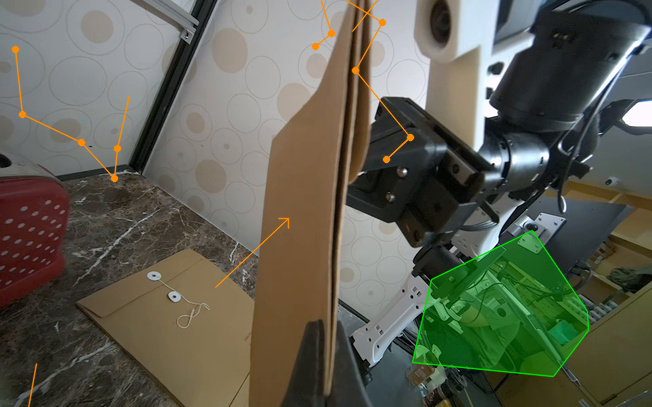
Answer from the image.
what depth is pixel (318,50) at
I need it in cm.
63.4
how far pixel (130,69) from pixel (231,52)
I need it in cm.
24.8
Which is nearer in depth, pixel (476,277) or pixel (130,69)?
pixel (476,277)
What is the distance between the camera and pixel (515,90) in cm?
17.0
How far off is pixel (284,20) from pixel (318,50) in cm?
11.5
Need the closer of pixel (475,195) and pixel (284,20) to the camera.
pixel (475,195)
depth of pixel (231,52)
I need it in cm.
65.3
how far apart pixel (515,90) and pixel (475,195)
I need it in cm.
9.7
